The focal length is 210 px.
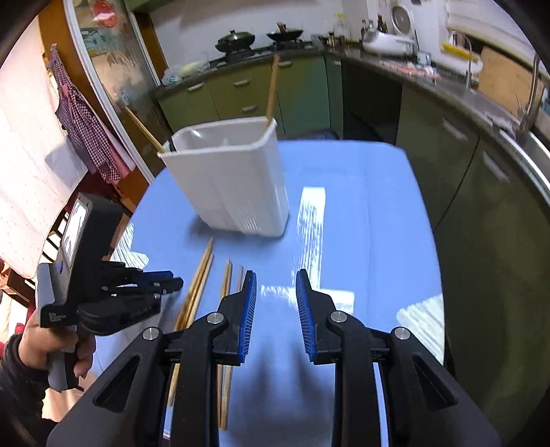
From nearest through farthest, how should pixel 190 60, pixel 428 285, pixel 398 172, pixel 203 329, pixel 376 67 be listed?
pixel 203 329 → pixel 428 285 → pixel 398 172 → pixel 376 67 → pixel 190 60

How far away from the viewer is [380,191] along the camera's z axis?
326 millimetres

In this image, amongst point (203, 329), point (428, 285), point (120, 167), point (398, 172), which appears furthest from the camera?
point (120, 167)

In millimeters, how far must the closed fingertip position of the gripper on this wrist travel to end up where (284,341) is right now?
134

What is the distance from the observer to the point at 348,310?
0.228 metres

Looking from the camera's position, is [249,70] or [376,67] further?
[249,70]

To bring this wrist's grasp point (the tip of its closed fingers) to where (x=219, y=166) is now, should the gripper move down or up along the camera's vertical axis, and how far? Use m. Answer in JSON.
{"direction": "up", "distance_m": 0.100}

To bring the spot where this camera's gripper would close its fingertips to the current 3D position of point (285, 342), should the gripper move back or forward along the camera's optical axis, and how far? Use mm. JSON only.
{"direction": "forward", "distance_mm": 91}

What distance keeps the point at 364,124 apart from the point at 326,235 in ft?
3.496

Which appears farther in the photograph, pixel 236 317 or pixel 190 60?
pixel 190 60

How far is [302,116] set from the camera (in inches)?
60.92

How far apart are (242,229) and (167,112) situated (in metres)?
1.541

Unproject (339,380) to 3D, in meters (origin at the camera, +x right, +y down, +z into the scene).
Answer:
(0.020, 0.045, 0.048)

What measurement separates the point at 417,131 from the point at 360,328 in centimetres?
85.6

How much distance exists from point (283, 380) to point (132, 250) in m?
0.361

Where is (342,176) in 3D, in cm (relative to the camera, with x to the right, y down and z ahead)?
(12.5, -9.0, 36.2)

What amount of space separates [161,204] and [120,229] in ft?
5.175

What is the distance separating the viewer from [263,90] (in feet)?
4.371

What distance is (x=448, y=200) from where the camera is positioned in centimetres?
55.5

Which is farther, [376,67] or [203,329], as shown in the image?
[376,67]

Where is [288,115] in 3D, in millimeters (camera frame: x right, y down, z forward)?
(123, -890, 1526)

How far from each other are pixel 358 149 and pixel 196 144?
0.323 m

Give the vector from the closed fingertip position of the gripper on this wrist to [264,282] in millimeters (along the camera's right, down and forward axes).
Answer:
(-12, 37, 142)

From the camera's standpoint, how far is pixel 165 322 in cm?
25.5

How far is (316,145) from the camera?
436 millimetres

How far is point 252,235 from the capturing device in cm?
32.2

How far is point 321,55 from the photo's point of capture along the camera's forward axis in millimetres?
1126
